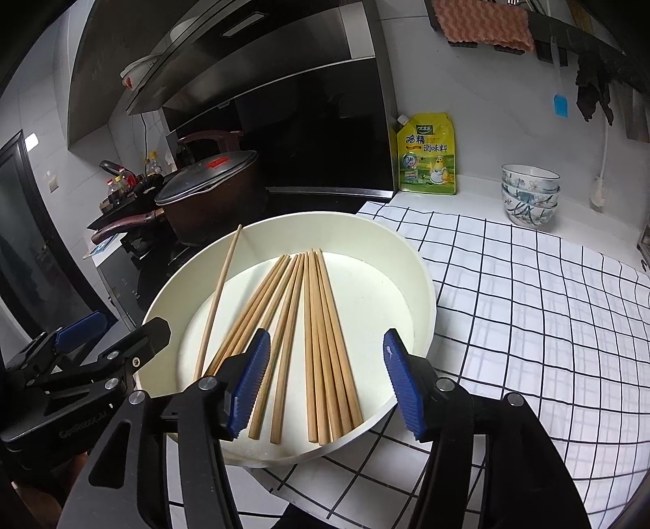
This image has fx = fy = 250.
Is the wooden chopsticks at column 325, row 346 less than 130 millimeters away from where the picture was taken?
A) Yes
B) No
B

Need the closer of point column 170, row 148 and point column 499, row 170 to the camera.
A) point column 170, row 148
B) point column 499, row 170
B

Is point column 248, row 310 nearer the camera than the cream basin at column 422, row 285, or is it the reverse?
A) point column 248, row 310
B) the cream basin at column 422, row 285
B

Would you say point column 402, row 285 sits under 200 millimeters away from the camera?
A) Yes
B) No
B

